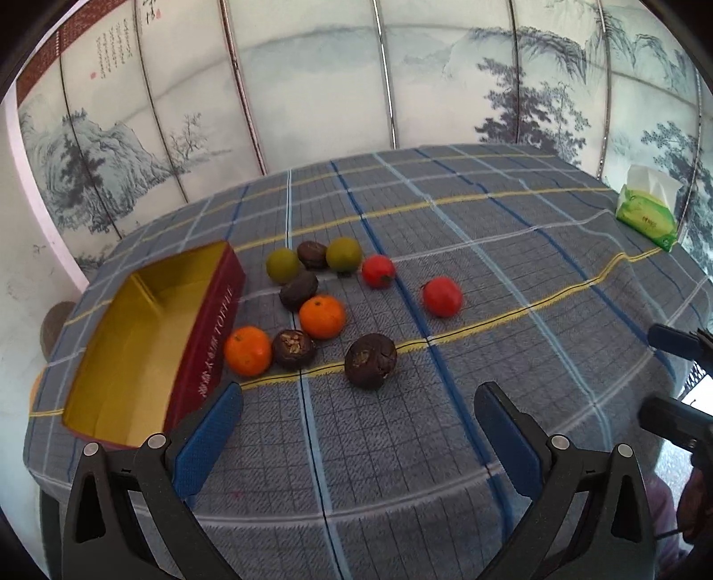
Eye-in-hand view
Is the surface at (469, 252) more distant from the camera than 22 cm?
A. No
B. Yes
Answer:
B
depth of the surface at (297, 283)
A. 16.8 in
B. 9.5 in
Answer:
B
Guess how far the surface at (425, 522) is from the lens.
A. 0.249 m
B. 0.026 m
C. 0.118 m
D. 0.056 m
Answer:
C
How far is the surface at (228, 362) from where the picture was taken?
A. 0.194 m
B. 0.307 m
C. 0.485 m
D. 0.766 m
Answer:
A
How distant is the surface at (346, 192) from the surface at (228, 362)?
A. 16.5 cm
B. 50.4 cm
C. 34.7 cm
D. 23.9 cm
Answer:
C
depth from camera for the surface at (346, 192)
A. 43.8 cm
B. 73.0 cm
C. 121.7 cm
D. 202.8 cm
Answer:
A
